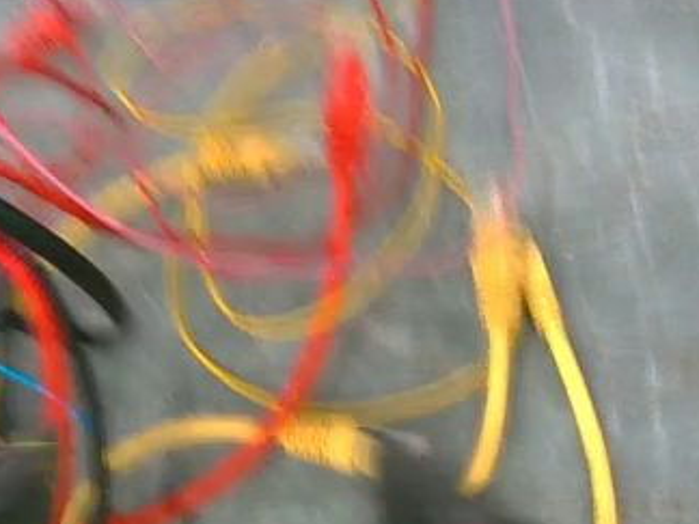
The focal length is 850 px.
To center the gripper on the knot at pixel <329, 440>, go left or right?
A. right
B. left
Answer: A
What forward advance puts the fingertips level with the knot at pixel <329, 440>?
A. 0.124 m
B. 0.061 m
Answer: B
